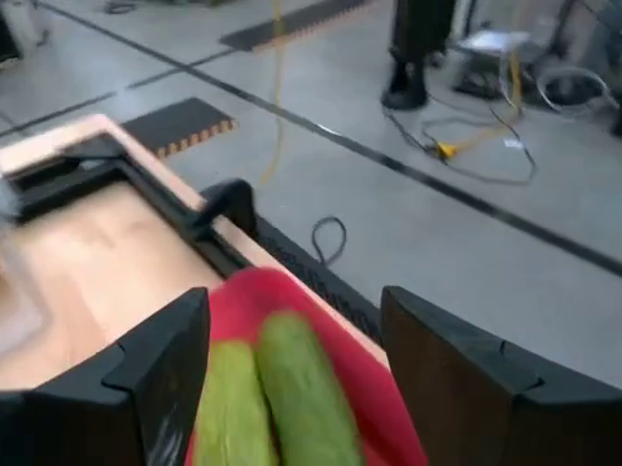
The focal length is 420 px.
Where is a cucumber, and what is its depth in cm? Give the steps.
Position in the image: (316, 427)
Opposite edges: (268, 401), (338, 384)
Size in pixels = √((338 - 268)² + (401 - 384)²) = 72 px
True size ≈ 3.8 cm
Distance from the camera = focal length · true size / size in pixels = 420 · 3.8 / 72 = 22.2 cm
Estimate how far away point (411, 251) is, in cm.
145.7
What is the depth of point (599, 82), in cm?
195.6
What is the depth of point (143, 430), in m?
0.06
